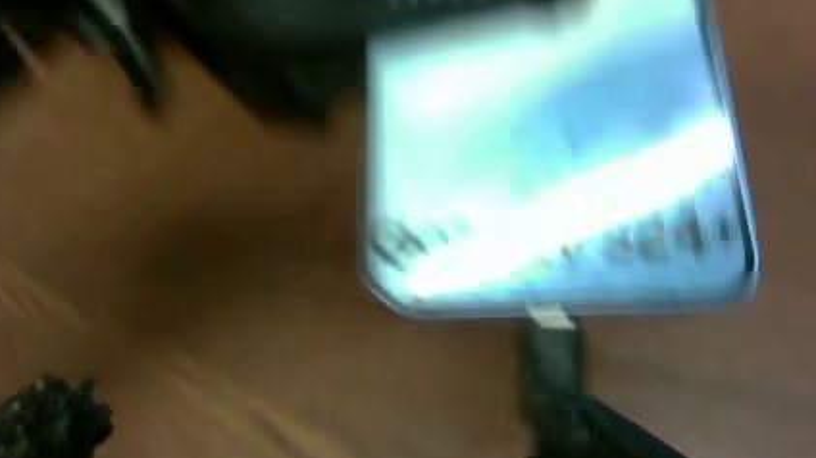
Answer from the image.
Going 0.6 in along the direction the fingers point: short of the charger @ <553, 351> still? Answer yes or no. Yes
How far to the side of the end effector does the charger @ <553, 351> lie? 4.9 cm right
